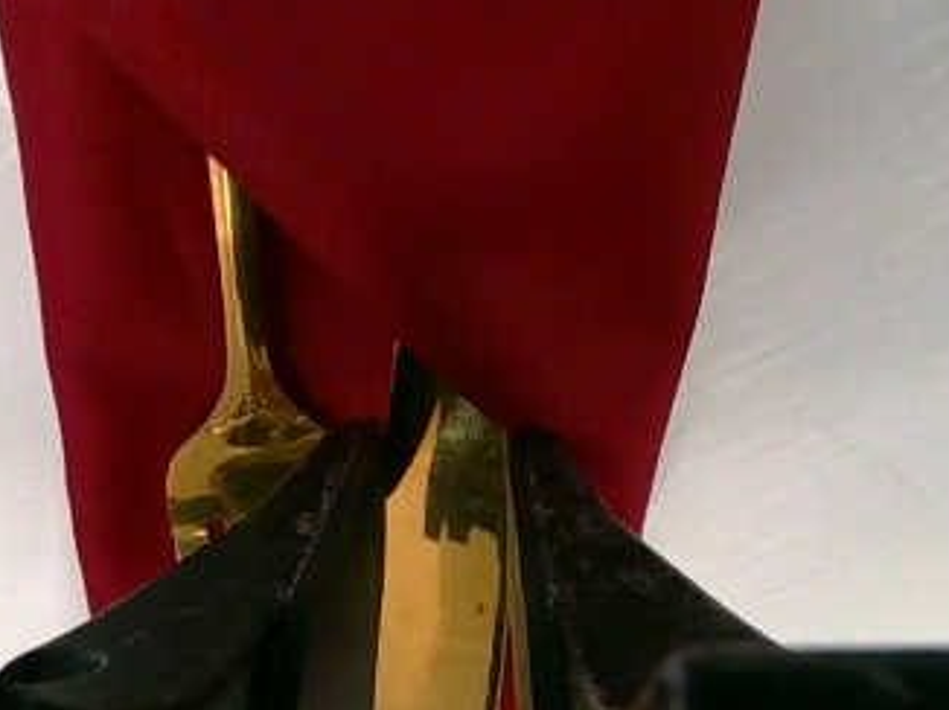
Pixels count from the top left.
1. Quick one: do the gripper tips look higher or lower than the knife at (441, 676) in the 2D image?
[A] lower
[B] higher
B
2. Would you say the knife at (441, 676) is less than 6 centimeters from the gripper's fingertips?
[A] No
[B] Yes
B
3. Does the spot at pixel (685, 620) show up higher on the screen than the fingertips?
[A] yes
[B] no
B
